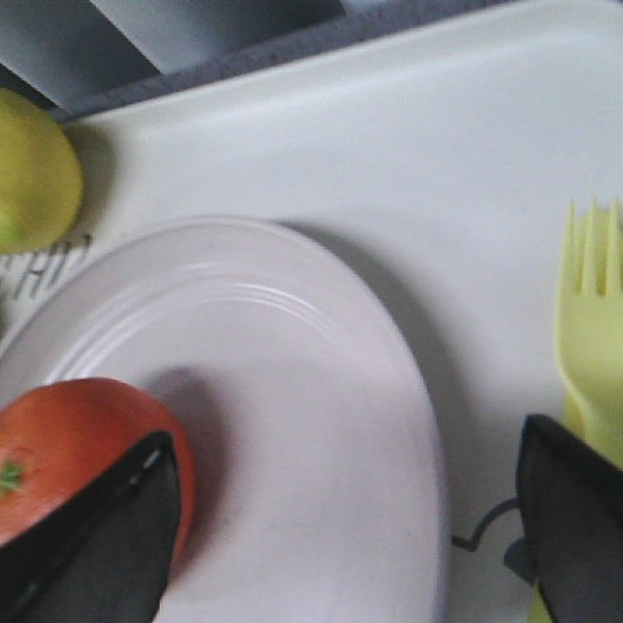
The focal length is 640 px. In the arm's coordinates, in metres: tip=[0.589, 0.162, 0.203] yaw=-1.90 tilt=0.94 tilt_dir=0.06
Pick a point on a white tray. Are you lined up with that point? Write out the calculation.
White tray: at (431, 149)
Where the gripper would land if lowered straight down: (483, 523)
Offset right in the image ~ -0.001 m
Offset up in the image ~ 0.123 m
Image right, in the arm's axes = (cos(yaw), sin(yaw)) = (cos(-1.90), sin(-1.90)) = (-0.323, -0.946)
Image up, in the arm's axes = (-sin(yaw), cos(yaw)) = (0.946, -0.323)
Move = offset right * image right + offset up * image up = -0.001 * (-0.323, -0.946) + 0.123 * (0.946, -0.323) = (0.117, -0.039) m
Goal = tip + move = (0.589, 0.162) + (0.117, -0.039) = (0.706, 0.123) m
Length of the move = sqrt(0.117**2 + (-0.039)**2) = 0.123 m
Lined up (within 0.02 m)? 0.123 >= 0.02, so no
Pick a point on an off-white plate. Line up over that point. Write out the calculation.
Off-white plate: at (230, 317)
Where the gripper would land if lowered straight down: (483, 523)
Offset right in the image ~ -0.084 m
Offset up in the image ~ 0.078 m
Image right, in the arm's axes = (cos(yaw), sin(yaw)) = (cos(-1.90), sin(-1.90)) = (-0.323, -0.946)
Image up, in the arm's axes = (-sin(yaw), cos(yaw)) = (0.946, -0.323)
Move = offset right * image right + offset up * image up = -0.084 * (-0.323, -0.946) + 0.078 * (0.946, -0.323) = (0.101, 0.054) m
Goal = tip + move = (0.589, 0.162) + (0.101, 0.054) = (0.690, 0.216) m
Length of the move = sqrt(0.101**2 + 0.054**2) = 0.115 m
Lined up before the move (within 0.02 m)? 0.115 >= 0.02, so no
